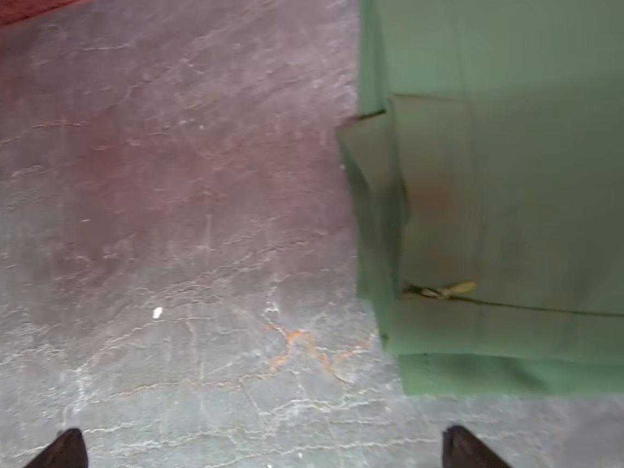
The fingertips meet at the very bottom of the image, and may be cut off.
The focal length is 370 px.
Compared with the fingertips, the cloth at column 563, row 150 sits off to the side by 13.6 centimetres right.
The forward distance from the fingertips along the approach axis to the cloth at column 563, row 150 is 10.4 centimetres.
